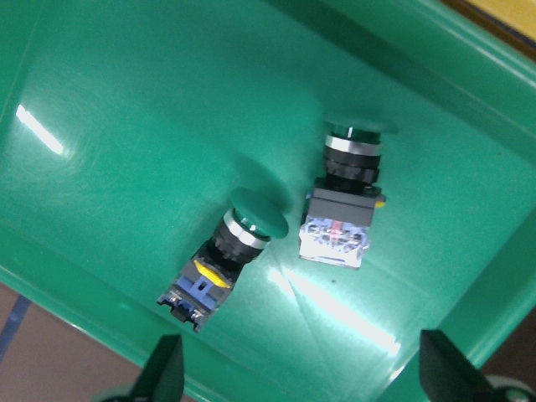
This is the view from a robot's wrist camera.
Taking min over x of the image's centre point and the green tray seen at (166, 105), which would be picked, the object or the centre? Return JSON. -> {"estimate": "the object"}
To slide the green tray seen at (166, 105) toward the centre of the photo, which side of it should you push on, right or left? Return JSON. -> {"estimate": "left"}
